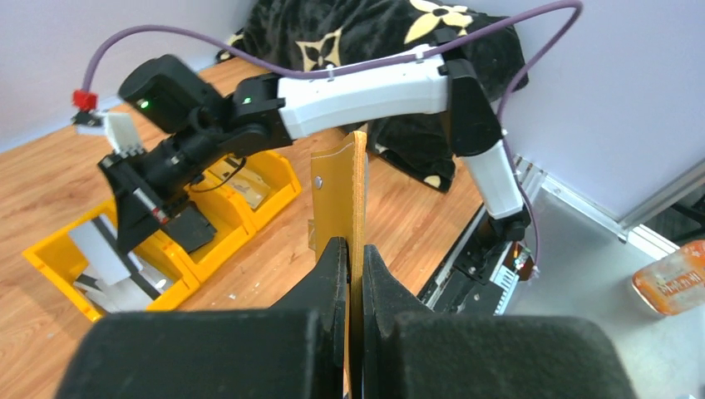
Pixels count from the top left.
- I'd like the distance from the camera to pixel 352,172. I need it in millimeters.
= 112
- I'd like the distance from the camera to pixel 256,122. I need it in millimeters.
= 382
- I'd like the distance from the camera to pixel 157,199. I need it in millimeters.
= 412
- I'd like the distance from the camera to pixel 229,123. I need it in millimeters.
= 387
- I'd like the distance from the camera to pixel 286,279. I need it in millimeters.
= 590
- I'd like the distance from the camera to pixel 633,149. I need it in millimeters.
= 743
